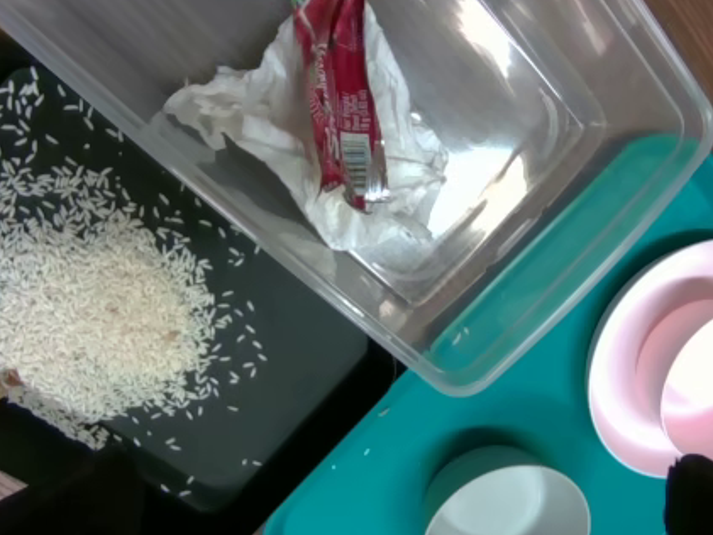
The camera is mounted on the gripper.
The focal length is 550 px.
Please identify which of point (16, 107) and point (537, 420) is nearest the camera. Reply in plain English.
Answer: Out of point (16, 107) and point (537, 420), closest to the camera is point (16, 107).
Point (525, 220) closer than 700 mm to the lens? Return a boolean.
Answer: True
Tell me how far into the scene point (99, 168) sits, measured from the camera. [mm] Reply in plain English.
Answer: The depth of point (99, 168) is 312 mm.
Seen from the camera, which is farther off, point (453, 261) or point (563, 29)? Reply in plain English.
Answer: Between point (453, 261) and point (563, 29), the object deeper in the scene is point (453, 261).
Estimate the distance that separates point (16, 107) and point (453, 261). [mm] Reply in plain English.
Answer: The actual distance between point (16, 107) and point (453, 261) is close to 253 mm.
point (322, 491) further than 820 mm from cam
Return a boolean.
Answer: False
